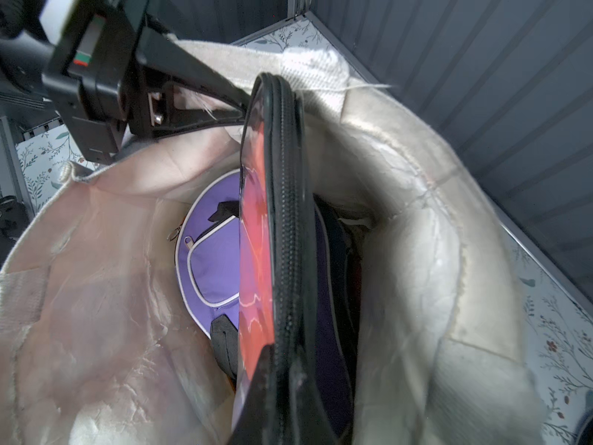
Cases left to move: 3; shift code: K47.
<question>Say whether pixel (100, 125) sits closer to the lens than pixel (71, 407) does. (yes/no)</question>
<answer>yes</answer>
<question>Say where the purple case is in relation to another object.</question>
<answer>The purple case is inside the off-white bag.</answer>
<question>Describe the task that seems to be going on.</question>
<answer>A gripper seems to be putting a zipped case into a bag or taking it out.</answer>
<question>Is pixel (50, 255) farther from the camera than pixel (248, 134)? (yes/no)</question>
<answer>yes</answer>
<question>Could you check which is nearer to the camera, the purple paddle case at pixel (215, 270) or pixel (175, 30)?</question>
<answer>pixel (175, 30)</answer>
<question>What is the distance between the camera and pixel (548, 343)?</question>
<answer>40.3cm</answer>
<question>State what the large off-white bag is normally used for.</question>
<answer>Holding and carrying things</answer>
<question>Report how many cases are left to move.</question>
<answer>There are 3 cases left to move.</answer>
